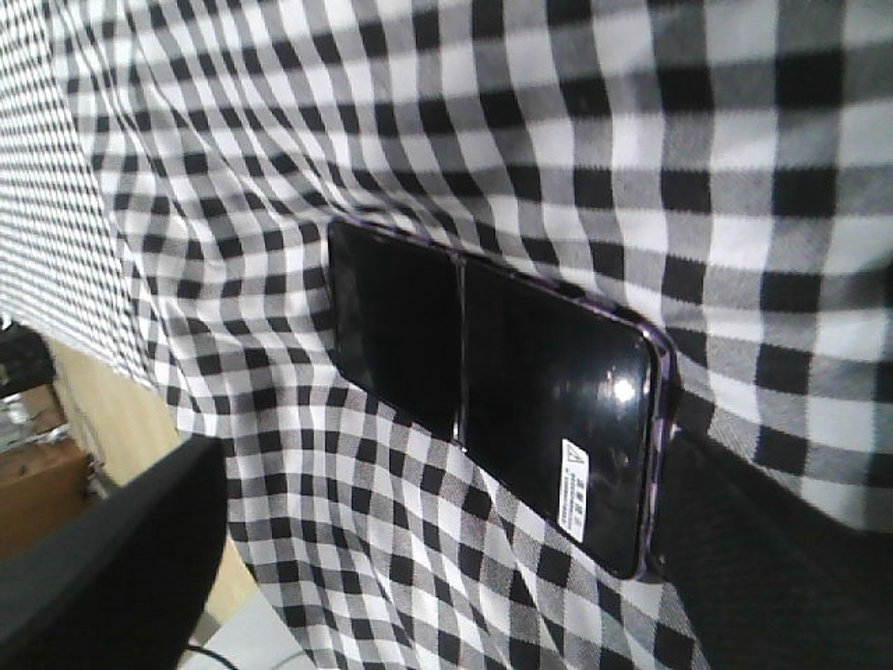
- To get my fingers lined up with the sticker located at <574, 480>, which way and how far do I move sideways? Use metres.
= 0.039 right
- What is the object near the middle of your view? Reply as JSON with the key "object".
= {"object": "a flat, glossy black rectangular item that looks like a smartphone"}
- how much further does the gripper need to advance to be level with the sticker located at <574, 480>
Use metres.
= 0.074
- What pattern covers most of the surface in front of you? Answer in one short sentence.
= The surface is covered in a black and white checked pattern.
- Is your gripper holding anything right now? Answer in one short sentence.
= No, the gripper's fingers are apart with nothing held between them.
